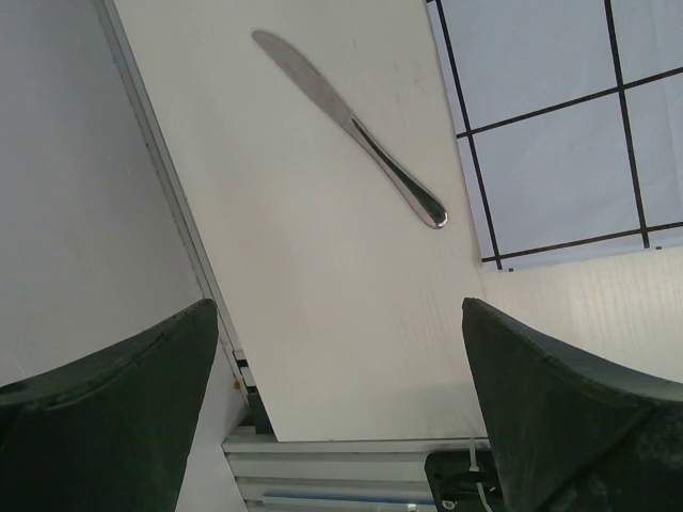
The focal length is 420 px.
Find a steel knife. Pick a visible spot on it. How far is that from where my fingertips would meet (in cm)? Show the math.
Where the fingertips would meet: pixel (338, 308), depth ≈ 14.9 cm
Steel knife: pixel (352, 128), depth ≈ 28.7 cm
Ahead = object depth - fingertip depth = 28.7 - 14.9 = 13.8 cm
Right of the fingertips ≈ 0.8 cm
Down from the fingertips ≈ -10.7 cm
Straight-line distance = sqrt(ahead^2 + right^2 + down^2) = sqrt(13.8^2 + 0.8^2 + (-10.7)^2) = 17.5 cm
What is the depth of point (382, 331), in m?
0.325
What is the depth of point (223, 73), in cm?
31.2
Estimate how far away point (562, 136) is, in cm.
24.4
